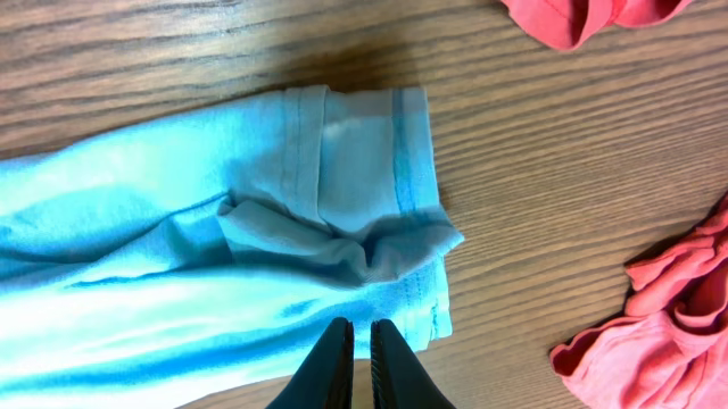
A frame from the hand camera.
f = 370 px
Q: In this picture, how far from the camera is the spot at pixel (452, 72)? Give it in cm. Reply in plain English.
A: The distance from the camera to the spot at pixel (452, 72) is 15.1 centimeters.
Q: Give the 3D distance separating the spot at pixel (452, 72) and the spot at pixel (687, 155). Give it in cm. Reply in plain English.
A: The distance of the spot at pixel (452, 72) from the spot at pixel (687, 155) is about 13.8 centimeters.
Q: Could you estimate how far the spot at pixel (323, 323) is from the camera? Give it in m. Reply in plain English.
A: Measured from the camera, the spot at pixel (323, 323) is 0.195 meters away.
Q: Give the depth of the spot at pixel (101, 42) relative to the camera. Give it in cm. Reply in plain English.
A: Looking through the camera, the spot at pixel (101, 42) is about 13.0 centimeters away.
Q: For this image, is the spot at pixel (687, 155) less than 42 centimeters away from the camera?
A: yes
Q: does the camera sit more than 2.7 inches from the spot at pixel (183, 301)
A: yes
